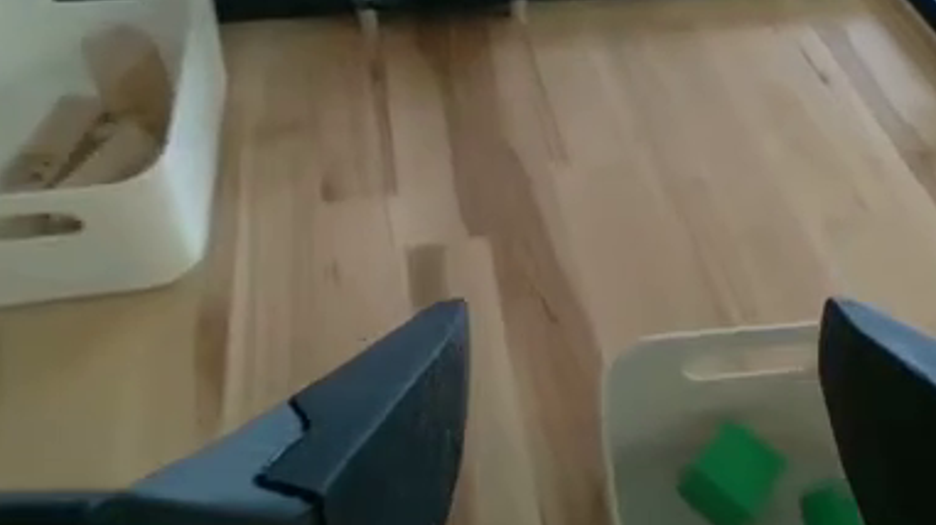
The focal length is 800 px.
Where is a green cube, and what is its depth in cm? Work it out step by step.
Position in the image: (735, 472)
Opposite edges: (704, 513), (760, 443)
Size in the image = sqrt((760 - 704)^2 + (513 - 443)^2) = 90 px
Physical size: about 3.7 cm
Depth = focal length * physical size / size in the image = 800 * 3.7 / 90 = 32.9 cm
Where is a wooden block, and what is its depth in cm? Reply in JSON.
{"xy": [128, 69], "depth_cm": 45.8}
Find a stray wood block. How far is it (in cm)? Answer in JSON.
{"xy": [128, 148], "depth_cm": 43.1}
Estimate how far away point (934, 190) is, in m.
0.49
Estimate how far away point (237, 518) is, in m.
0.05
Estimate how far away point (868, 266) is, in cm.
44.5
